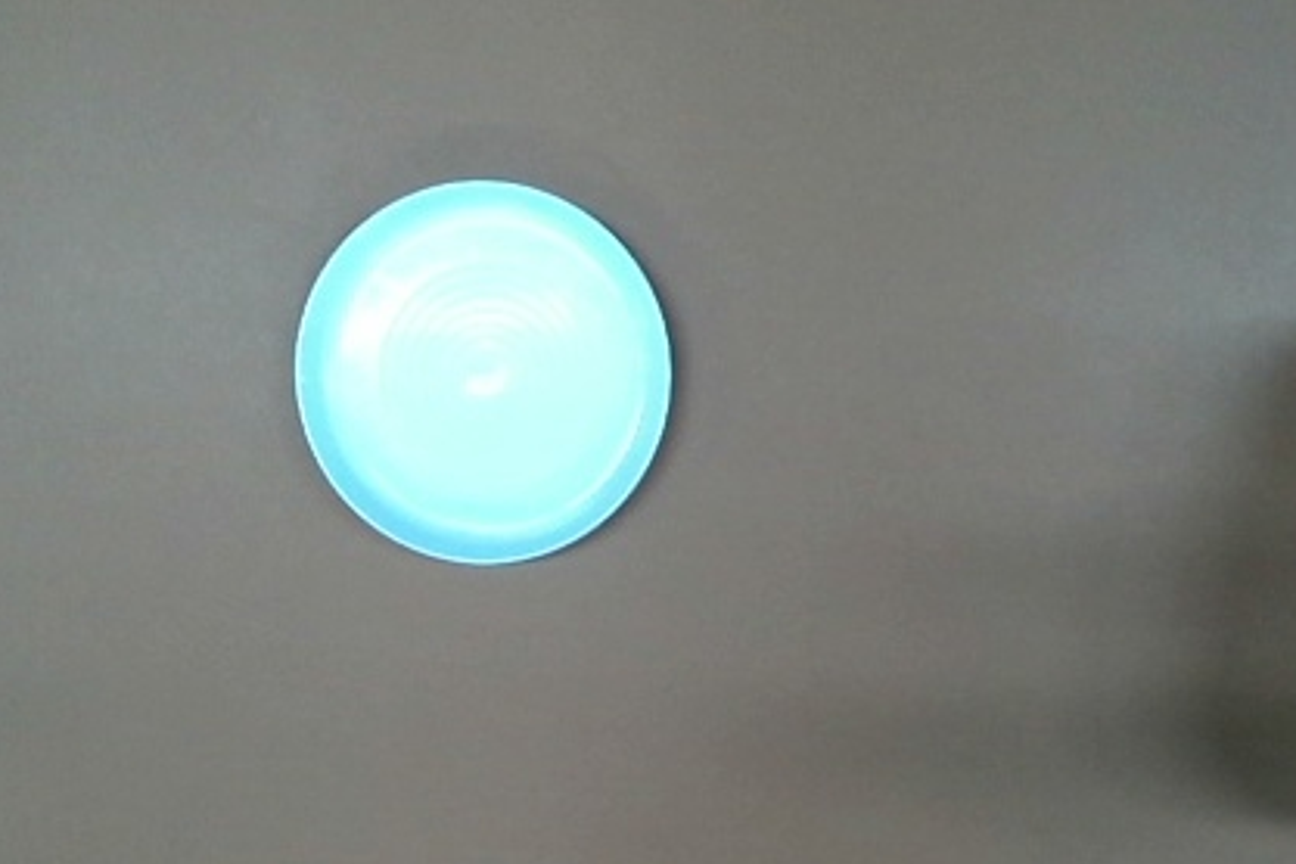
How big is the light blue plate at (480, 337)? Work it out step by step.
Actual size ≈ 18.5 cm
Edges: (483, 181), (483, 564)
Apparent size = 564 - 181 = 383 px
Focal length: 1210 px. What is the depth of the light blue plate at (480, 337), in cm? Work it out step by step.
Distance from the camera = focal length * actual size / apparent size = 1210 * 18.5 / 383 = 58.4 cm
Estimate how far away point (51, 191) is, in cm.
60.1
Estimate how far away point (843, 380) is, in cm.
59.7
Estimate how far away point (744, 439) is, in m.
0.604
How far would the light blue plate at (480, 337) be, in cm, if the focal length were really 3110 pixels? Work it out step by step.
Distance from the camera = focal length * actual size / apparent size = 3110 * 18.5 / 383 = 150.2 cm
